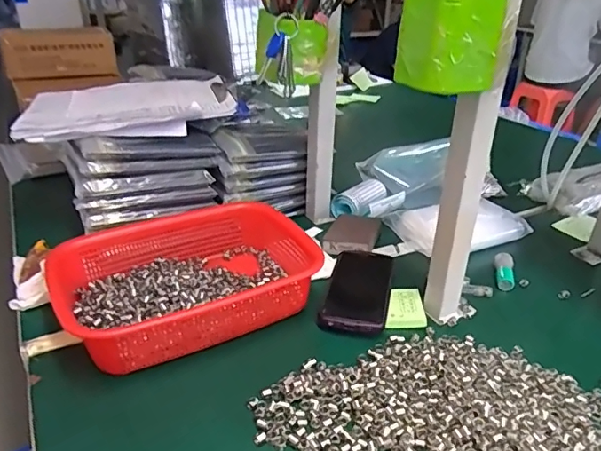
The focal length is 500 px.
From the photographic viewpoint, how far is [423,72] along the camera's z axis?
43.0cm

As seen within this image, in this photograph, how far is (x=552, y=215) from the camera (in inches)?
34.81

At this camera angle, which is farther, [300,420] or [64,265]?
[64,265]

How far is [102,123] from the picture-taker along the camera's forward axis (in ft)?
2.394

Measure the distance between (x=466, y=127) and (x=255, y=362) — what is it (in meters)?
0.334

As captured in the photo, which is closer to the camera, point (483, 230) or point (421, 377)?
point (421, 377)

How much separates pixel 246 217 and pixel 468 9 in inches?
16.46

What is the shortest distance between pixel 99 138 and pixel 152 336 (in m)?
0.339

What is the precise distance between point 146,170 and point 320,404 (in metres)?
0.432

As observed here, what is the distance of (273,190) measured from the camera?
822 millimetres

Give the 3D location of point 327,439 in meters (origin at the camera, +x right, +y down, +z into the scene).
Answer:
(0.024, 0.191, 0.437)

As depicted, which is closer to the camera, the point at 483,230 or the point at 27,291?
the point at 27,291

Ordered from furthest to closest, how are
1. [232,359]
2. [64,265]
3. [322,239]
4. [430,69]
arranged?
[322,239] > [64,265] > [232,359] > [430,69]

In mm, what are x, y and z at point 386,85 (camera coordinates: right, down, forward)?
(328, -530, 1910)

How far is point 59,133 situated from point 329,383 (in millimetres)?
507

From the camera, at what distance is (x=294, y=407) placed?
18.44 inches

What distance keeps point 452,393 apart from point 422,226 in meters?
0.349

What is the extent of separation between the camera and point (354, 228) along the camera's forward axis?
0.762 meters

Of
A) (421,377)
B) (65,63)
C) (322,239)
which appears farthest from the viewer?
(65,63)

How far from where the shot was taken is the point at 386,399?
46.9 cm

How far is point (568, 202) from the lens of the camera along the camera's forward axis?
2.872 ft

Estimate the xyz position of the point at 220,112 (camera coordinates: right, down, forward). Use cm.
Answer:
(-12.1, -17.1, 77.0)

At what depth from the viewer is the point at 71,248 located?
0.609m
